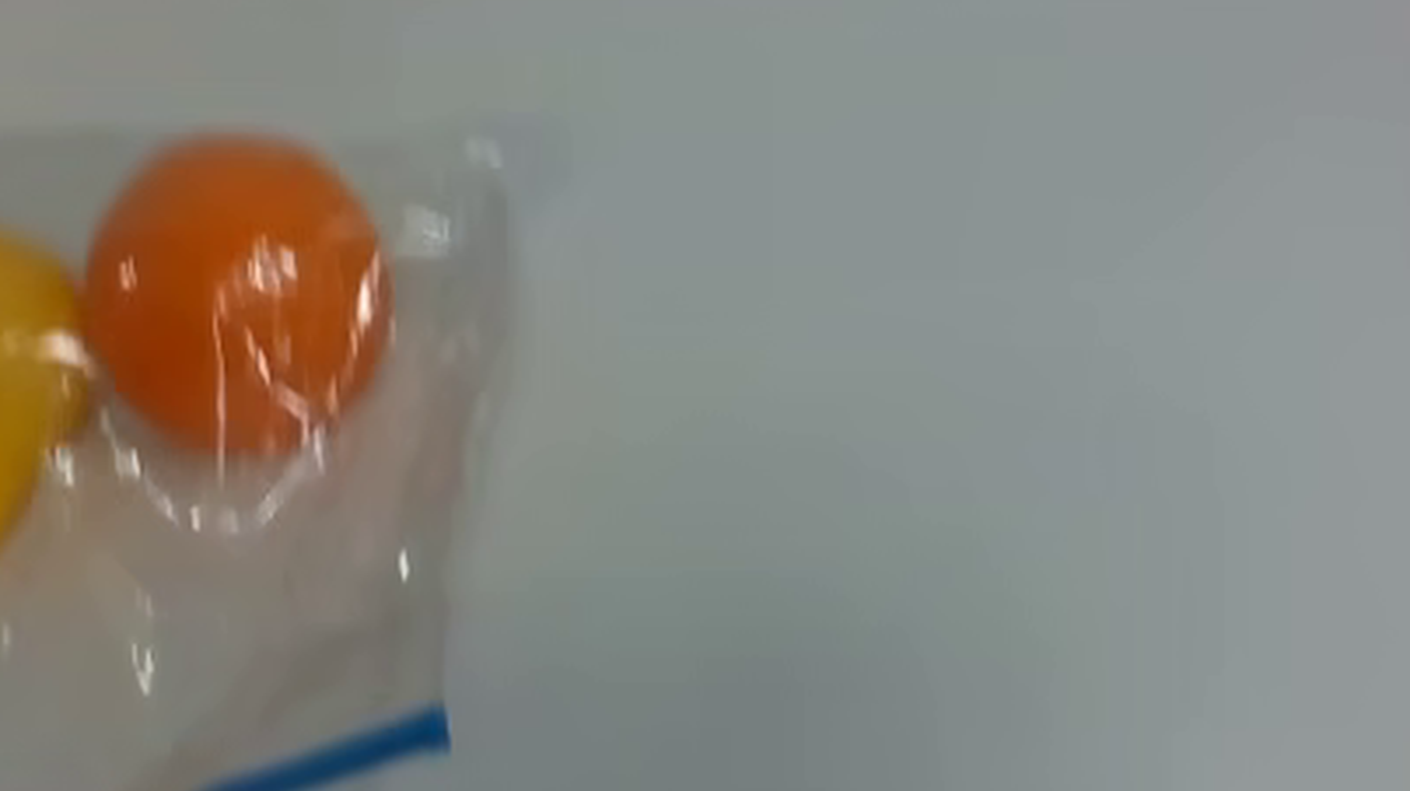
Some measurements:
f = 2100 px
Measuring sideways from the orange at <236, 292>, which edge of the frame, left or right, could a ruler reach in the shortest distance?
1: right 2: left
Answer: 2
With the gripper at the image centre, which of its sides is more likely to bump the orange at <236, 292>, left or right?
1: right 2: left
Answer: 2
